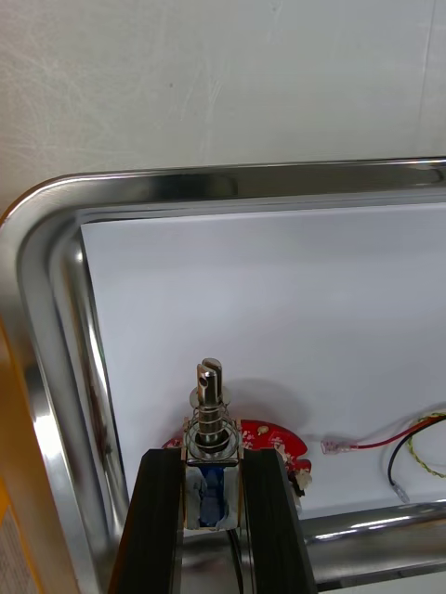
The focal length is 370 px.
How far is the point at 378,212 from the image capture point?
174 millimetres

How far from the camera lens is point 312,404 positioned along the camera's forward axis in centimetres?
20.9

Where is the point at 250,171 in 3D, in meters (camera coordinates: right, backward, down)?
(0.013, -0.132, -0.042)

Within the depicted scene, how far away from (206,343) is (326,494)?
0.143m

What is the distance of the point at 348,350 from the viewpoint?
7.84 inches

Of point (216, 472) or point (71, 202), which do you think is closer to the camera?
point (216, 472)

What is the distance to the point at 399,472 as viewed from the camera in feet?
0.789

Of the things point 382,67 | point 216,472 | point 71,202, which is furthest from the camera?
point 382,67

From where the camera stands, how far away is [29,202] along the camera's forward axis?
12.7 cm

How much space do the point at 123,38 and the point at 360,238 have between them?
0.439ft

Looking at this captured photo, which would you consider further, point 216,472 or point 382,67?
point 382,67

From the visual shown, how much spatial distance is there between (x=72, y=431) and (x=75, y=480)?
27 mm

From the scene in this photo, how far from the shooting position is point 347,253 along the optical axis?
0.179 m

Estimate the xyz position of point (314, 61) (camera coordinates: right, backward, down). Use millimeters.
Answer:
(42, -150, -94)

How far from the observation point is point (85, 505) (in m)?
0.186

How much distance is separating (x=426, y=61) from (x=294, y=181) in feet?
0.284

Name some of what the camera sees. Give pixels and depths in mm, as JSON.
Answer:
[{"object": "metal tray", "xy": [55, 306], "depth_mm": 155}, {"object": "round red circuit board", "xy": [270, 441], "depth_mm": 196}]

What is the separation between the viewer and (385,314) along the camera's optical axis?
19.4 cm
